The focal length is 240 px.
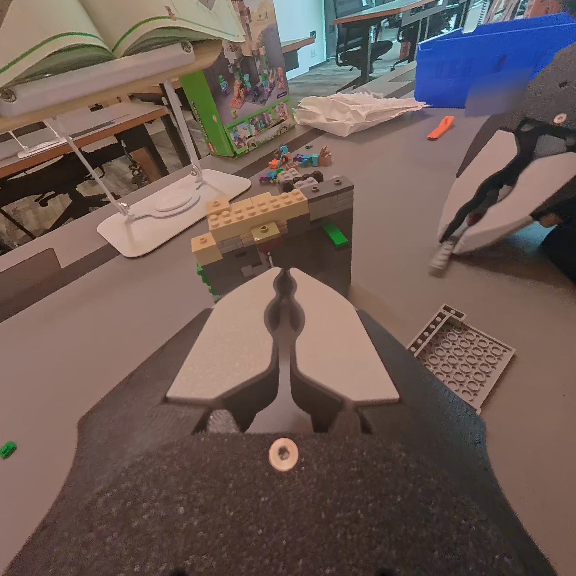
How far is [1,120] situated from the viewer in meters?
0.231

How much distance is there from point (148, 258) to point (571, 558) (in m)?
0.400

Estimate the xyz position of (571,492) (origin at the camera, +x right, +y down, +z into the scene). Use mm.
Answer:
(137, 99, 117)

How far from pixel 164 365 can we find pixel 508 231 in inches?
9.68

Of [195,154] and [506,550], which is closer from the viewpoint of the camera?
[506,550]

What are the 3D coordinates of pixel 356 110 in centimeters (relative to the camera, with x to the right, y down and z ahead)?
(12.0, -30.9, 42.1)

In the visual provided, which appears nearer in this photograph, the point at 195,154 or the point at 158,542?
the point at 158,542

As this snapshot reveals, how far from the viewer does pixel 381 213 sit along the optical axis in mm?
290

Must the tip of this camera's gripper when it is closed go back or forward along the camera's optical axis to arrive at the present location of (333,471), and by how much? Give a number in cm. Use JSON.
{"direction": "back", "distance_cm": 9.7}

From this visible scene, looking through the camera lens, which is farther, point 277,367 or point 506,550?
point 277,367

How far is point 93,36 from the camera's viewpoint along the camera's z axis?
0.764ft

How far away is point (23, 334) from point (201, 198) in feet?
0.913

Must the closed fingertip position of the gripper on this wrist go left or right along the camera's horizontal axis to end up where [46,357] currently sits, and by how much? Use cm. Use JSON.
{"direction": "left", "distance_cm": 23.2}

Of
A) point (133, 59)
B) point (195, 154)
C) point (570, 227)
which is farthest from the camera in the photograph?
point (195, 154)

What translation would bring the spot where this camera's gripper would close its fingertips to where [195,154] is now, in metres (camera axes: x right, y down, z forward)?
(-0.152, -0.211, 0.256)

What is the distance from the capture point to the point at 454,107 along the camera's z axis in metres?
0.468

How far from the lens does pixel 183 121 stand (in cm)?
36.3

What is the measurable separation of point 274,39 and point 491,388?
0.641 meters

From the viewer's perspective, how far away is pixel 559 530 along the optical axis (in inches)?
4.32

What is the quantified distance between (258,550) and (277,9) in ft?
20.623

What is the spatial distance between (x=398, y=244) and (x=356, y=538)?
0.250 metres

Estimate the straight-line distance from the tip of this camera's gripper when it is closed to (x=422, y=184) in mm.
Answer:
276

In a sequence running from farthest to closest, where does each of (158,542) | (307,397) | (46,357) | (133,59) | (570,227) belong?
(133,59), (46,357), (570,227), (307,397), (158,542)

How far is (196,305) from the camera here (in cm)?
24.3

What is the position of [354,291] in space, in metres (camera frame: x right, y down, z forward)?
(0.061, 0.003, 0.220)

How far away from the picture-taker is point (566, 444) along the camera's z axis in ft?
0.420

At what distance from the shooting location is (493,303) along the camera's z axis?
0.188 m
